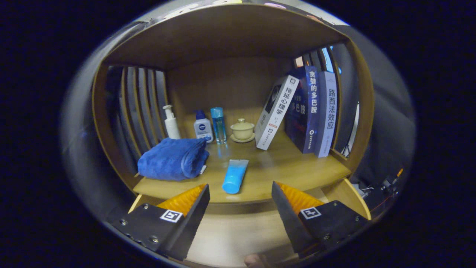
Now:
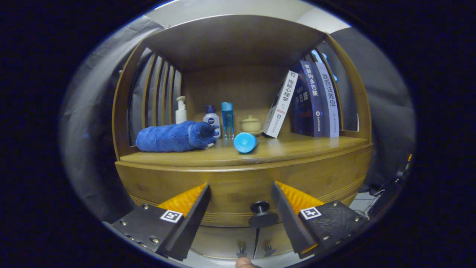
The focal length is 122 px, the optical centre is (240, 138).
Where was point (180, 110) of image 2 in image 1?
[170, 120]
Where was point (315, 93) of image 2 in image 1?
[314, 110]
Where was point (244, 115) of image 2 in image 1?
[236, 117]
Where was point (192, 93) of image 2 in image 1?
[179, 92]
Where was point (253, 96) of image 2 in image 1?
[246, 94]
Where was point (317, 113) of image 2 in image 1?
[311, 132]
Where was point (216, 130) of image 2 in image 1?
[208, 136]
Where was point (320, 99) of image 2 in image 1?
[318, 117]
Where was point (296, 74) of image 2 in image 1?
[297, 80]
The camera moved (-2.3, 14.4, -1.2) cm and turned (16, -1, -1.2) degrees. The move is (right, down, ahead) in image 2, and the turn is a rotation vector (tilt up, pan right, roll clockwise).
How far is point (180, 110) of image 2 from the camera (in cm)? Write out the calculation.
Same point in image 1: (170, 120)
Lens distortion: too large to triangulate
Estimated depth: about 40.8 cm
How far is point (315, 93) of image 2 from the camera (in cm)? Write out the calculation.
Same point in image 1: (314, 110)
Lens distortion: too large to triangulate
Estimated depth: about 27.5 cm
